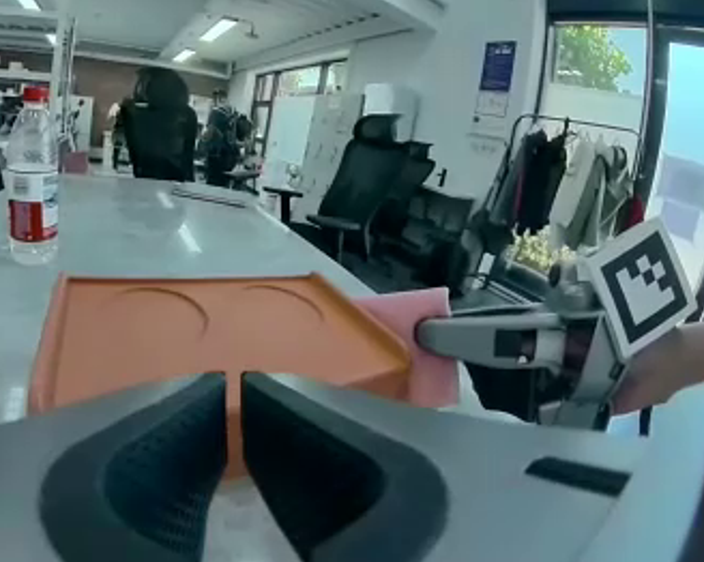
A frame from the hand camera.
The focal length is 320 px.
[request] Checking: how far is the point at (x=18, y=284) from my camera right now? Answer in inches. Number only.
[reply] 9.3
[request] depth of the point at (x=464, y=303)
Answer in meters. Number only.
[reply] 2.721
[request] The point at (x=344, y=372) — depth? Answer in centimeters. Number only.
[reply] 22.5
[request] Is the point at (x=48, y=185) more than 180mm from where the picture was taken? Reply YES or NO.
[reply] YES.
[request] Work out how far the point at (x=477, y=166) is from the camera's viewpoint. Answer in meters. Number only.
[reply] 2.876
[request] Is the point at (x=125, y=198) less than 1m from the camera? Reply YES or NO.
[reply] YES.
